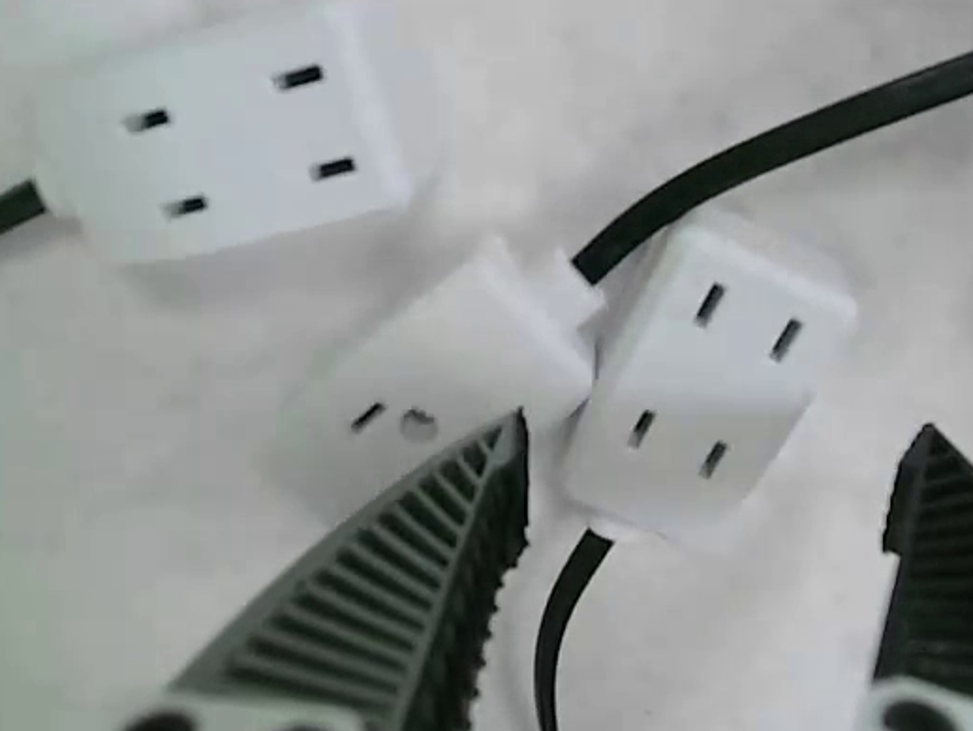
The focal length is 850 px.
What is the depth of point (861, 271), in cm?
12.9
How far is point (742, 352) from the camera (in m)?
0.122
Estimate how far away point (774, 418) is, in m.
0.127
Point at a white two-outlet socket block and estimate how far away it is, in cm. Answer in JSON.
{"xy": [707, 374], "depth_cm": 12.4}
